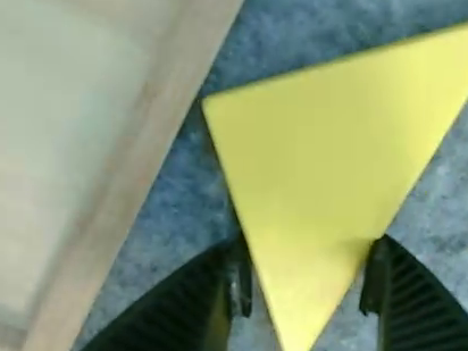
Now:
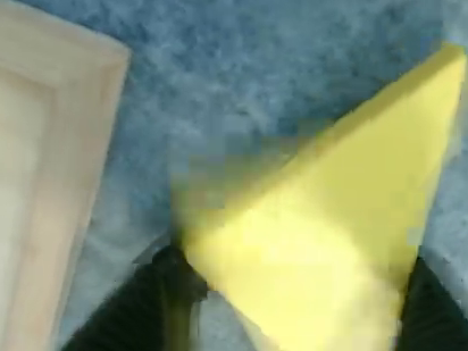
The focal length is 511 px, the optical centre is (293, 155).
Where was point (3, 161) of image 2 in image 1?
[130, 10]
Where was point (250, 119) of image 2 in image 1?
out of view
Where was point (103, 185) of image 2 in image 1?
[222, 52]
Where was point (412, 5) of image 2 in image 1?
out of view
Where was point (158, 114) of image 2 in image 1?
out of view
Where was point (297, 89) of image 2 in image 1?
out of view
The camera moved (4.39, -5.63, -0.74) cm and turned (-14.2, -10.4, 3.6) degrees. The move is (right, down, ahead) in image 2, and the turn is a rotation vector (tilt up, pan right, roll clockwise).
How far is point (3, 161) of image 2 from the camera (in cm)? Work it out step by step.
Same point in image 1: (130, 10)
Lens distortion: small
Without the rotation = (130, 10) rotated by (14.2, 10.4, -3.6) degrees = (203, -122)
Parallax in y = -122 - 161 = -283 px
Pixels from centre = -122 - 155 = -277 px
Depth = (focal length * move down - pixels from centre * move ahead) / parallax = (511 * (-5.63) - (-277) * (-0.74)) / (-283) = (-2876.93 - 204.98) / (-283) = -3081.91 / (-283) = 10.9 cm
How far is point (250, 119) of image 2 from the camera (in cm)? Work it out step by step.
Same point in image 1: out of view, so can't triangulate
Depth by eye ~ 10.4 cm
